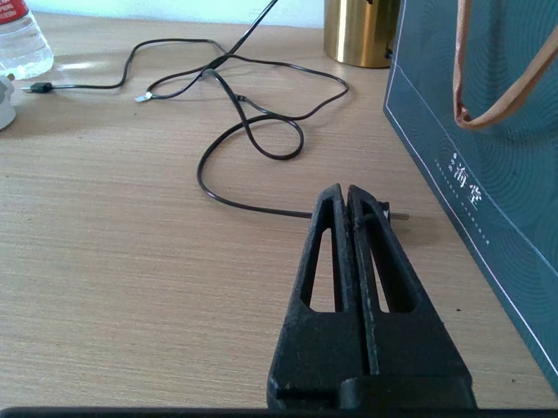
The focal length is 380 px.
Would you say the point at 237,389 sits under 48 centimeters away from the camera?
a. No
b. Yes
b

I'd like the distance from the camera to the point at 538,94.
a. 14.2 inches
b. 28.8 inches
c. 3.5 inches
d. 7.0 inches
d

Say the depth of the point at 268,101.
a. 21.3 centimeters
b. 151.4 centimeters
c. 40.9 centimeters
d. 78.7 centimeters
c

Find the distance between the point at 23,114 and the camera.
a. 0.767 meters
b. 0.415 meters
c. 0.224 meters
b

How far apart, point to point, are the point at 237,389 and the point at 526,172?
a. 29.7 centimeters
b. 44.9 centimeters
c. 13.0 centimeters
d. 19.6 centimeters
d

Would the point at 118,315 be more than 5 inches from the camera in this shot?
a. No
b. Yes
b

